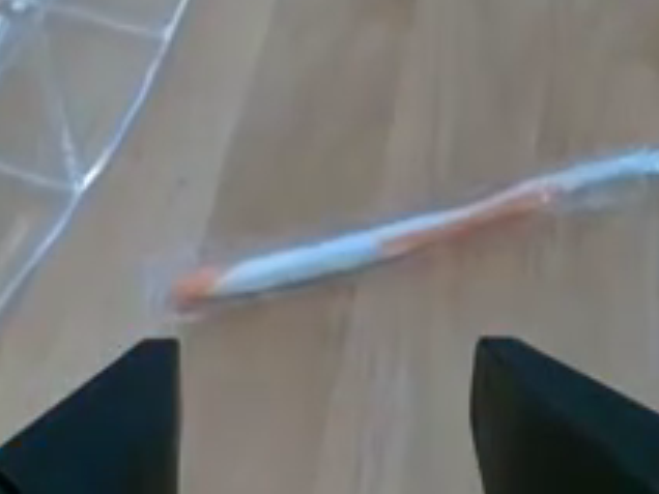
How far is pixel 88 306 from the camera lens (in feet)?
0.942

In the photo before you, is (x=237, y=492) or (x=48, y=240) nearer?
(x=237, y=492)

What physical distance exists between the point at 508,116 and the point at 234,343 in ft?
0.385

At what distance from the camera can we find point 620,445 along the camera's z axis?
8.1cm

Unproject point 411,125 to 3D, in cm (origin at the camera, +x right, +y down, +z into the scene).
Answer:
(2.5, -3.9, 32.5)

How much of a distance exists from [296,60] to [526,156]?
0.269ft

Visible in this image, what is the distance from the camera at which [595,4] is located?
355 mm

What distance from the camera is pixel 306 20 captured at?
34.7 cm

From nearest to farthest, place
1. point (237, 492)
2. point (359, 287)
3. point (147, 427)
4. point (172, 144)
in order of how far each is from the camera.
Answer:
point (147, 427)
point (237, 492)
point (359, 287)
point (172, 144)

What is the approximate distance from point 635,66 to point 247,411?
174 mm

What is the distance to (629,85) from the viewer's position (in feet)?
1.104

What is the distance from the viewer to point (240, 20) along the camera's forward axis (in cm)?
34.7

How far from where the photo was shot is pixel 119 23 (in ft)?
1.128

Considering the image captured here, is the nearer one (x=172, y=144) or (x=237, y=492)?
(x=237, y=492)

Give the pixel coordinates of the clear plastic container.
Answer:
(4, 63)

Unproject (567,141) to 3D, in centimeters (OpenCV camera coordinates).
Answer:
(7.3, -3.4, 32.4)

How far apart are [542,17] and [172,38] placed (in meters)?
0.127

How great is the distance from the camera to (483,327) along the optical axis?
0.289m
